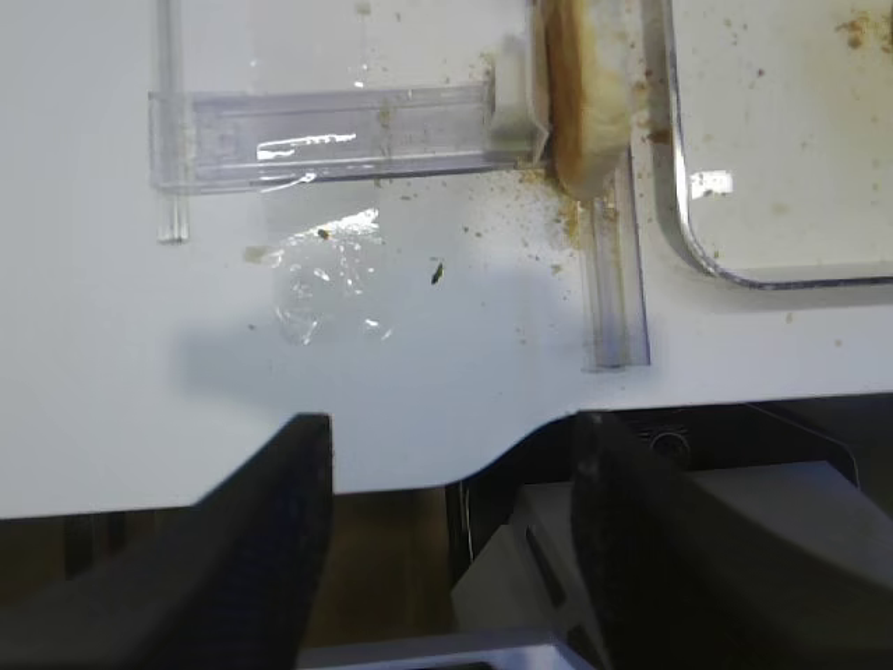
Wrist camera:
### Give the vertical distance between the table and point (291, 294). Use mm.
Its height is 0 millimetres.

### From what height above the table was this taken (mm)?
It's 268 millimetres up.

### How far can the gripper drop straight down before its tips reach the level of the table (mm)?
The tips are 145 millimetres up.

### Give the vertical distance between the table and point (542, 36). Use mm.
It's 47 millimetres up.

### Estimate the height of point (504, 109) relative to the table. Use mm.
It's 42 millimetres up.

